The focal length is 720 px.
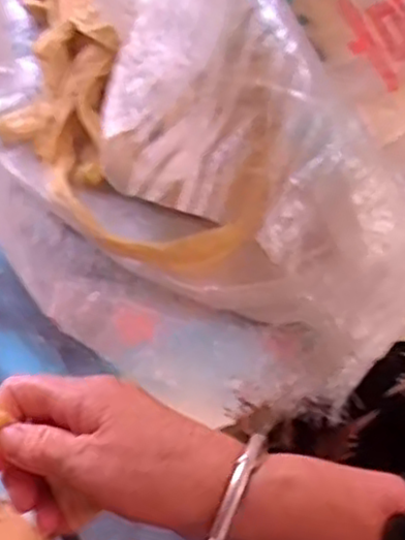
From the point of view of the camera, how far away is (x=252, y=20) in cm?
42.3

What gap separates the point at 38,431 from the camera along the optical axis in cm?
31.7

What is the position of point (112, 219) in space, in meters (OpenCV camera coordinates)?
(-0.061, -0.032, 0.493)

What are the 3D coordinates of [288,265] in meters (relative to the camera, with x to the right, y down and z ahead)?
(0.045, -0.001, 0.395)

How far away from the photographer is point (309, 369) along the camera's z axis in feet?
1.413

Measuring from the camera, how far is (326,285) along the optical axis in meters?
0.400

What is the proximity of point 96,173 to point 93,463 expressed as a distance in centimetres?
24.9

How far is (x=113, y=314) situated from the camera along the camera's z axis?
431 millimetres

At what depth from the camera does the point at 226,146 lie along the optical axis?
1.375 ft

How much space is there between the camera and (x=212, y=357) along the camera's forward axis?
433 mm

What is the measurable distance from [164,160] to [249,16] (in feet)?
0.308

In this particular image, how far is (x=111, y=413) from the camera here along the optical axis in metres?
0.314

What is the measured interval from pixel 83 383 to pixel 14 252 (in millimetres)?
109

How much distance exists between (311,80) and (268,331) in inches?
5.61

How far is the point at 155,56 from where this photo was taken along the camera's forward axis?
18.17 inches

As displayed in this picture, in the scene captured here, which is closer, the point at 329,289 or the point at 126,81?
the point at 329,289

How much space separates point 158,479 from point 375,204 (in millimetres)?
181

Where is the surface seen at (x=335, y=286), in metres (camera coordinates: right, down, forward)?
(0.070, 0.010, 0.399)

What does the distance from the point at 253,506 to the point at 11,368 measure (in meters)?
0.190
